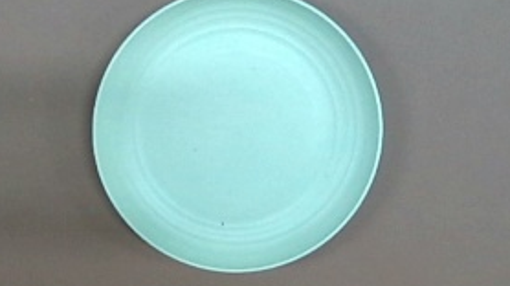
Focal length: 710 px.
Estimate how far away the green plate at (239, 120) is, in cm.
55.6
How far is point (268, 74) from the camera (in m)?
0.554
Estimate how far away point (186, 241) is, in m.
0.596
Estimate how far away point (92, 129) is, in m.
0.578
